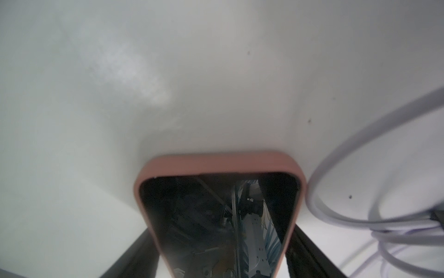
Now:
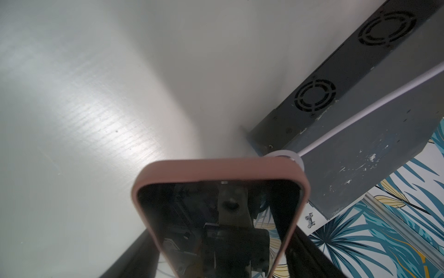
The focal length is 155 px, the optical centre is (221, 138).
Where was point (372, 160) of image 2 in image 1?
out of view
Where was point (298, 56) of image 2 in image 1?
out of view
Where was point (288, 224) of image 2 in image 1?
on the gripper
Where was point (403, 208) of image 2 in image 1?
out of view
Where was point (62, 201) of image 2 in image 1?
[111, 179]
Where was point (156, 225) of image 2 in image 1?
on the gripper
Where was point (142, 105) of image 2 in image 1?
out of view
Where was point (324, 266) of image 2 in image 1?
on the gripper
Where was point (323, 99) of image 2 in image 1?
out of view
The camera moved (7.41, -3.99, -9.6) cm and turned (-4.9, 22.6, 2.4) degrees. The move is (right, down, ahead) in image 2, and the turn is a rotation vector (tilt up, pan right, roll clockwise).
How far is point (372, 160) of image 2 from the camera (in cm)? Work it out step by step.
Match in image 1: out of view, so can't triangulate
Depth ≈ 28.4 cm
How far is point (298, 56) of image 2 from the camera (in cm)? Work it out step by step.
Match in image 1: out of view, so can't triangulate
Depth ≈ 15.3 cm
